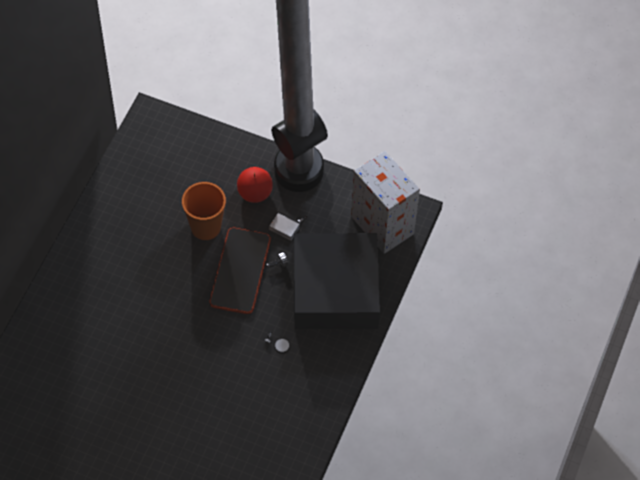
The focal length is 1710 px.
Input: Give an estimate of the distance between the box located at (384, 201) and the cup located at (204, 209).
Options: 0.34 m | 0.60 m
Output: 0.34 m
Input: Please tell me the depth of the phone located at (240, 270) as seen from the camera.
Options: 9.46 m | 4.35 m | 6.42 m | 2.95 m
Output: 2.95 m
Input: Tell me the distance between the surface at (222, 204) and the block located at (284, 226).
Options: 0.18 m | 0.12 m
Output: 0.12 m
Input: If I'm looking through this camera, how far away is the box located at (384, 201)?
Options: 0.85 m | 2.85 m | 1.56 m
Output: 2.85 m
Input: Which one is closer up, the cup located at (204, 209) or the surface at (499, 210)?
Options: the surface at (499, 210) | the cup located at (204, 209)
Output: the cup located at (204, 209)
